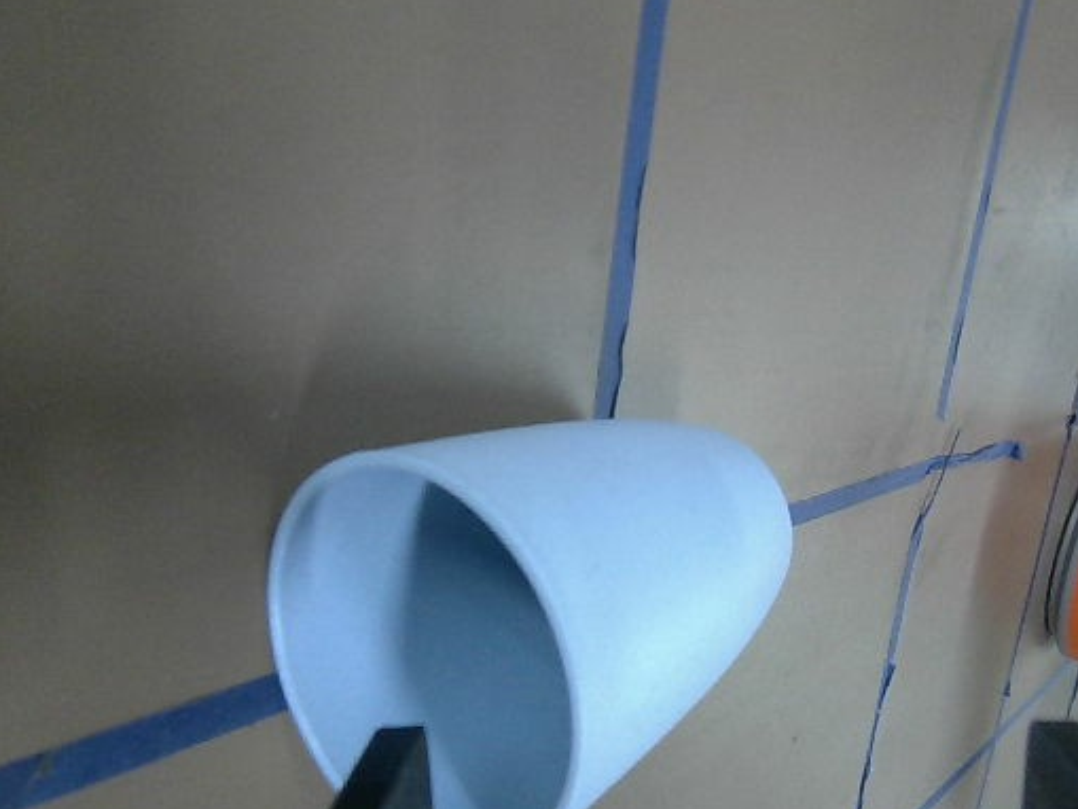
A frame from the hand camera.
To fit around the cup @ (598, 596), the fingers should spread 7 centimetres.
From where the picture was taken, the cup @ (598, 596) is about 16 centimetres away.
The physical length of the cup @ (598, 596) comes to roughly 10 centimetres.
